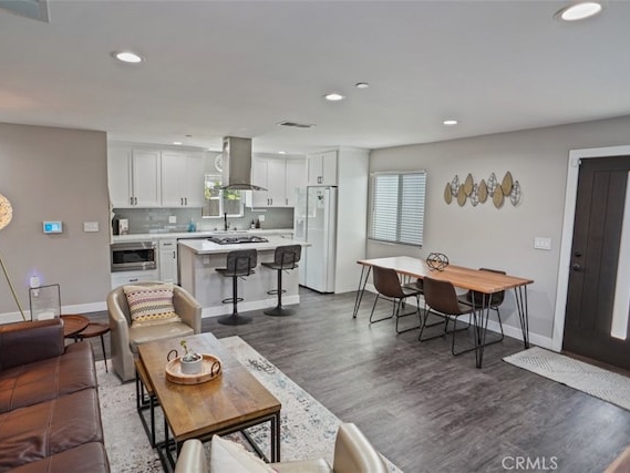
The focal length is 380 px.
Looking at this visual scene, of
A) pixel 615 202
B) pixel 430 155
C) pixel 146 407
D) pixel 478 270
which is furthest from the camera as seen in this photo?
pixel 430 155

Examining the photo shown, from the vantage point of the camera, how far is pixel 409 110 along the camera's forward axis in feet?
11.5

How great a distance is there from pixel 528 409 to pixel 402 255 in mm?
3276

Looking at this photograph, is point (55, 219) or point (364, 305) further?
point (364, 305)

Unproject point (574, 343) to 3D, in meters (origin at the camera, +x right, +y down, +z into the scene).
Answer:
(2.76, 1.14, 4.10)

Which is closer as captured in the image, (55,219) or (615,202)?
(615,202)

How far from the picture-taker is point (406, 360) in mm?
3913

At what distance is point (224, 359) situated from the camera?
103 inches

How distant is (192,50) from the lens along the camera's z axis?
2134 mm

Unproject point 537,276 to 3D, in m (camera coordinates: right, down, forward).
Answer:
(2.53, 0.45, 4.37)

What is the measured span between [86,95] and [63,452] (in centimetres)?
271

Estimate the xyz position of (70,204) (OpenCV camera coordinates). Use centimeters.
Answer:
(-319, -42, 490)

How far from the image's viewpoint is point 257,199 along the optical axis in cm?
780

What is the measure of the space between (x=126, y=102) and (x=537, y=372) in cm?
456

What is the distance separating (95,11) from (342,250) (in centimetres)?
515

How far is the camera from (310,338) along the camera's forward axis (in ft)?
14.6

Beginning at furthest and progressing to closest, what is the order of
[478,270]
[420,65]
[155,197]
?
[155,197] → [478,270] → [420,65]

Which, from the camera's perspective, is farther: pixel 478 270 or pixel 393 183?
pixel 393 183

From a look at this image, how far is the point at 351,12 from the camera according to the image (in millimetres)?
1670

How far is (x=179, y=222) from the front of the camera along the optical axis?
728cm

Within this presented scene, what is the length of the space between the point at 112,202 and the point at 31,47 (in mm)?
4454

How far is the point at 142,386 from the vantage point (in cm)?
279

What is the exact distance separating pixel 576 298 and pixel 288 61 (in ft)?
12.5
